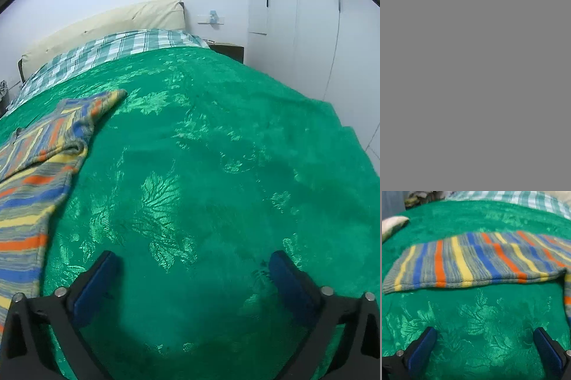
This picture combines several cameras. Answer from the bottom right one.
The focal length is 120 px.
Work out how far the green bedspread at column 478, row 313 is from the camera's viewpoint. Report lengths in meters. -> Roughly 0.101 m.
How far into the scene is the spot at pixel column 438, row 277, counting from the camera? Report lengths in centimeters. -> Roughly 12.5 cm.
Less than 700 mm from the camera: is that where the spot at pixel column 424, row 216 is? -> Yes.
